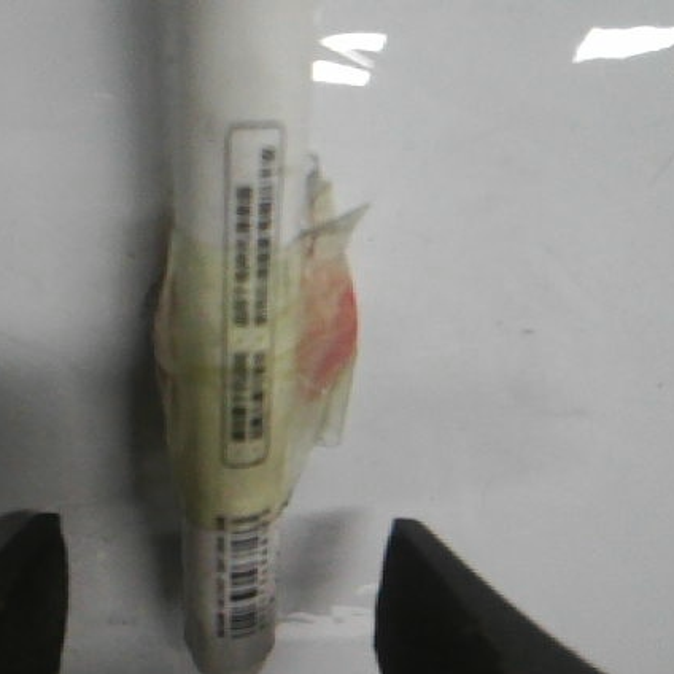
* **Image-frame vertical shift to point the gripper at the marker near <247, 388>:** Up.
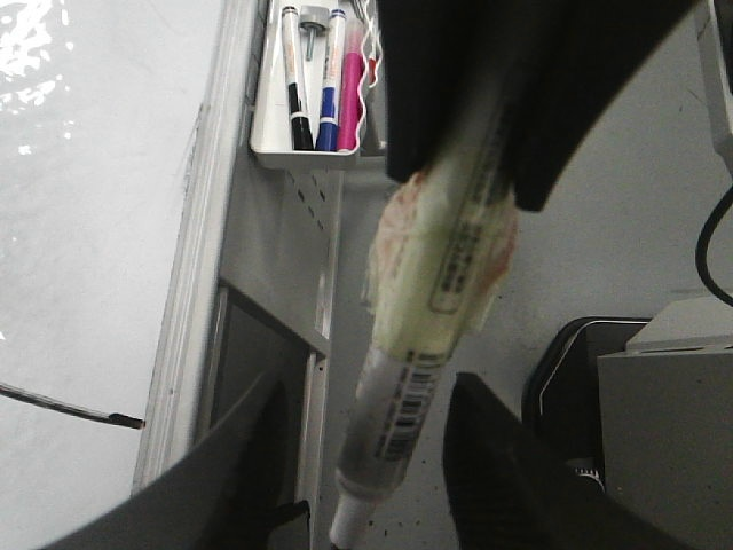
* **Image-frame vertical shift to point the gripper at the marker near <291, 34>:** Up.
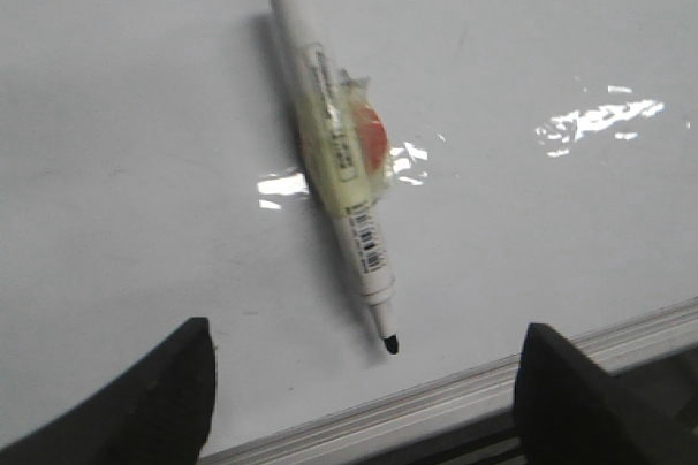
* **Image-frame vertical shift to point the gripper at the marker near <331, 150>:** Up.
